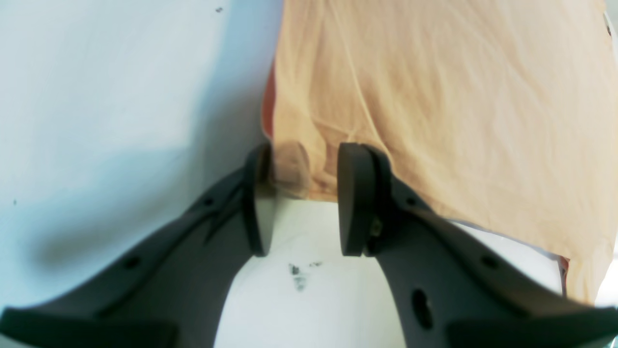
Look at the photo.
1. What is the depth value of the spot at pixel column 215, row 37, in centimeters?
10.7 centimeters
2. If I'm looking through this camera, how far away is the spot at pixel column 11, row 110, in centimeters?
7.9 centimeters
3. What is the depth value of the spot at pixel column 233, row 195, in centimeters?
8.3 centimeters
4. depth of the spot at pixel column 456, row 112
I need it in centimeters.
17.9 centimeters
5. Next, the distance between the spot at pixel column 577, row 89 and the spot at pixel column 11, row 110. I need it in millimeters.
432 millimeters
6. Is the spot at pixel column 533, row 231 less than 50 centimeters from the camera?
Yep
